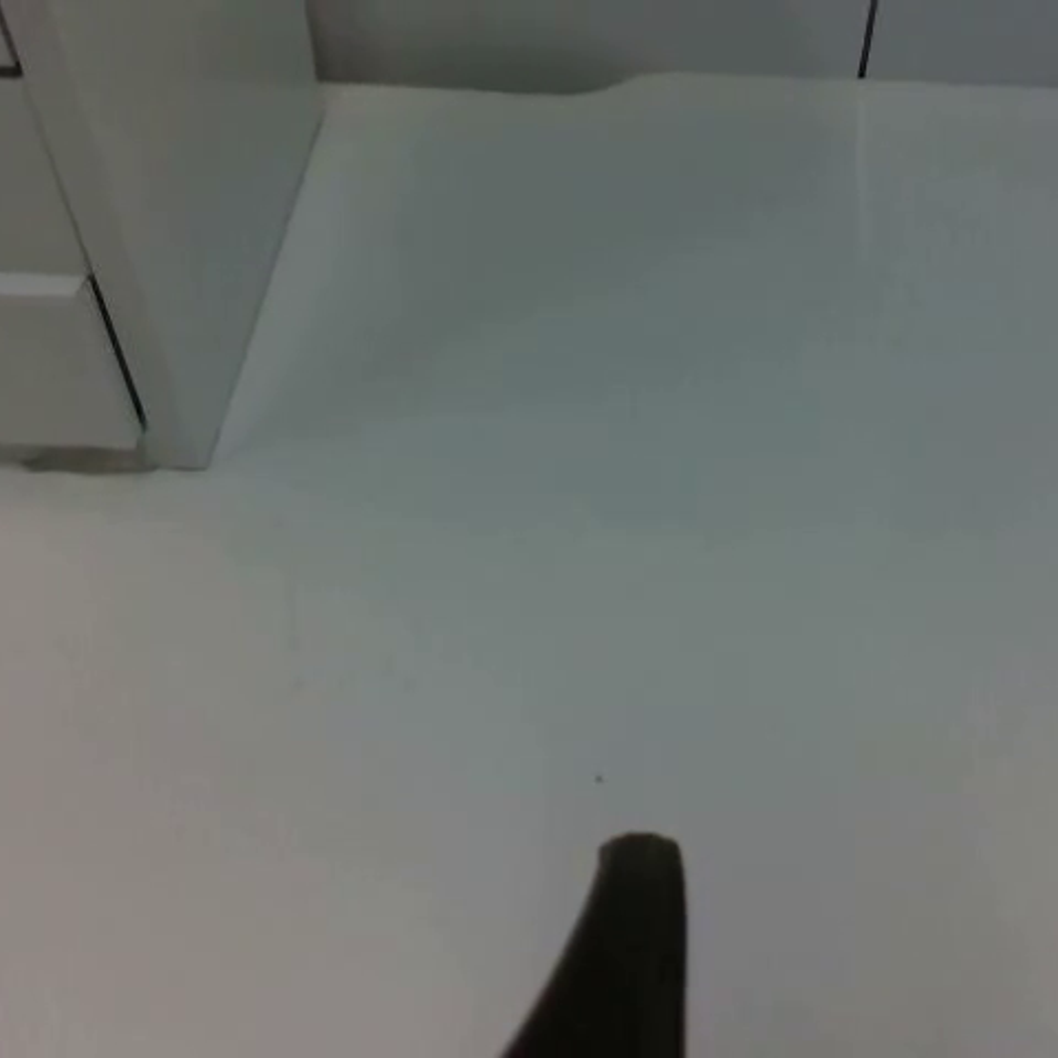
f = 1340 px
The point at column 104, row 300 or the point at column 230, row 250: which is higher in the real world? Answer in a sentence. Of the point at column 104, row 300 and the point at column 230, row 250, the point at column 104, row 300 is higher.
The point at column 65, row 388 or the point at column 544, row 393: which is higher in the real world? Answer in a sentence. Of the point at column 65, row 388 and the point at column 544, row 393, the point at column 65, row 388 is higher.
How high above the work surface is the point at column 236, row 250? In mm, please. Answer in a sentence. Measured up from the work surface, the point at column 236, row 250 is at 39 mm.
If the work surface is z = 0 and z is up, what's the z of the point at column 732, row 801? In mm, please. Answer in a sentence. Measured up from the work surface, the point at column 732, row 801 is at 0 mm.
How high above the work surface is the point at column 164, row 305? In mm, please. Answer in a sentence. Relative to the work surface, the height of the point at column 164, row 305 is 74 mm.
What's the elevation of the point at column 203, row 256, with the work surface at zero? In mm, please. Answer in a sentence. The point at column 203, row 256 is 63 mm above the work surface.
